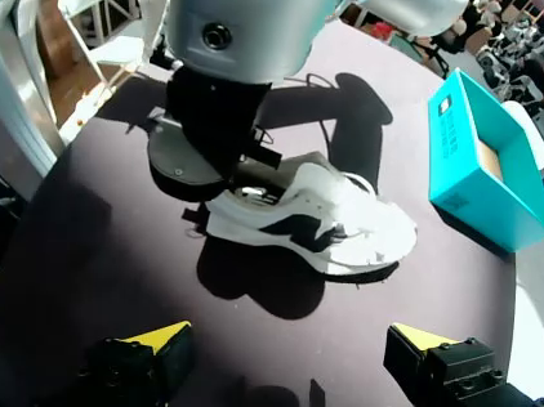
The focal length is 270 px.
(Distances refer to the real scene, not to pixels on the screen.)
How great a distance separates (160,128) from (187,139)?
24mm

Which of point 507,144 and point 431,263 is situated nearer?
point 431,263

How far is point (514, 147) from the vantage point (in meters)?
0.55

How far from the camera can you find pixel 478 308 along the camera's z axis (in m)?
0.39

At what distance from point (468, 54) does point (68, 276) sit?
5765 millimetres

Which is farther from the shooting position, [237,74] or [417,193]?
[417,193]

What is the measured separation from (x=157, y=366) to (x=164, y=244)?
11.17 inches

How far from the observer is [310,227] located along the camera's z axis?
297 mm

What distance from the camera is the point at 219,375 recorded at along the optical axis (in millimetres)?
277

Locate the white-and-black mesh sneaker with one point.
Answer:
(307, 222)

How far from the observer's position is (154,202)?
358 mm

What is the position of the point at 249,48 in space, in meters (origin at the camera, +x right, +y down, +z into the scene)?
(-0.012, -0.077, 0.118)

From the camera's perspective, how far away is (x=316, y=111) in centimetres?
50.2

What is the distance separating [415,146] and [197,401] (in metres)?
0.61

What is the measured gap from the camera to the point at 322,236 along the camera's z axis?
30.5cm

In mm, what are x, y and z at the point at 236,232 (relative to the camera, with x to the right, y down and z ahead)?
(-43, 35, 329)

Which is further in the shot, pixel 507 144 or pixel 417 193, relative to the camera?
pixel 507 144

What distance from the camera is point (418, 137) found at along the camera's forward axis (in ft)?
1.79
